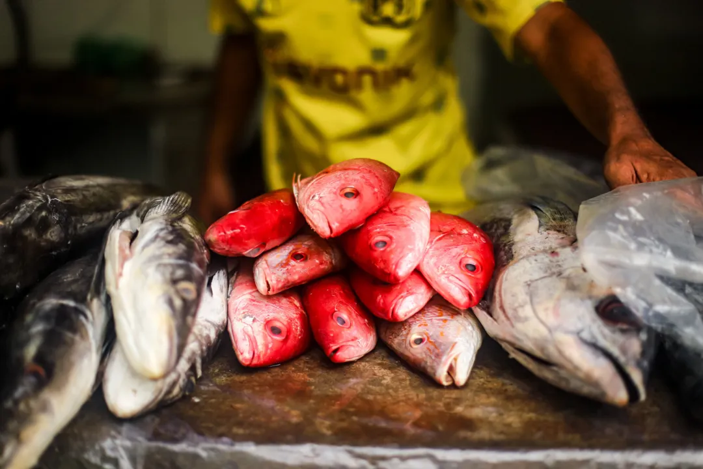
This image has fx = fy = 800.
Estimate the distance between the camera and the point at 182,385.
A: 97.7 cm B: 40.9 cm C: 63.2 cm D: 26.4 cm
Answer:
A
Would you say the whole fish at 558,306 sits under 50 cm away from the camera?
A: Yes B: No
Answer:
B
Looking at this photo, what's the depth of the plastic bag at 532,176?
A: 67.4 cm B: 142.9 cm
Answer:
B
